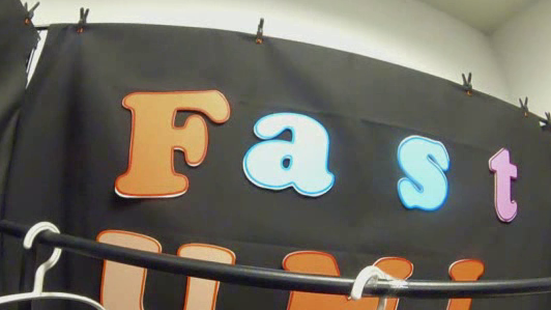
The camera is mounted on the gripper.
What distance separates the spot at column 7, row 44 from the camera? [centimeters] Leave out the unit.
58.4
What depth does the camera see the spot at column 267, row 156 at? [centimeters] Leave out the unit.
76.6
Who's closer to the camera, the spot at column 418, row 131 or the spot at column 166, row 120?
spot at column 166, row 120
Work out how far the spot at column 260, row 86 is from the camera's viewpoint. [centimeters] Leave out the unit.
83.4
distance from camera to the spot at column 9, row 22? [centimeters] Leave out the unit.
56.6
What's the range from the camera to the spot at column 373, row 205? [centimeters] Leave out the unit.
79.6
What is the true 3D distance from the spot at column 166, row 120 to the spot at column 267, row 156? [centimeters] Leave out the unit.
25.3
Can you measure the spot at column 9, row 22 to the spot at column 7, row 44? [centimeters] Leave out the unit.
6.7
